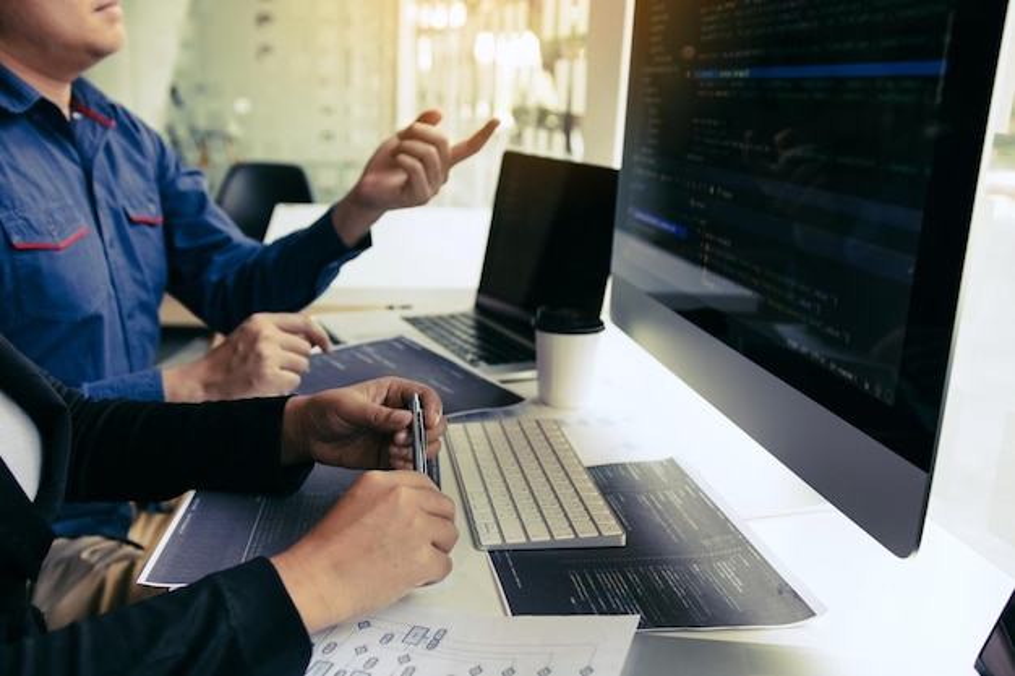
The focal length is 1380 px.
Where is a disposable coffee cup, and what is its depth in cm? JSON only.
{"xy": [565, 355], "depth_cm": 137.6}
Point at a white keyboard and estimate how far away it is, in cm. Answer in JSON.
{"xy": [527, 487], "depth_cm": 115.1}
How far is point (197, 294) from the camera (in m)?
1.882
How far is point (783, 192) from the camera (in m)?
1.071
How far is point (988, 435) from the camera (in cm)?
117.7
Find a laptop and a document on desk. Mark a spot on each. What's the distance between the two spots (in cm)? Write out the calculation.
Laptop: at (516, 268), depth ~ 172.6 cm
Document on desk: at (659, 563), depth ~ 104.3 cm
Gap across the image ~ 27.8 cm
Depth gap = 172.6 - 104.3 = 68.3 cm
Total distance = sqrt(gap across the image**2 + depth gap**2) = sqrt(27.8**2 + 68.3**2) = 73.7 cm
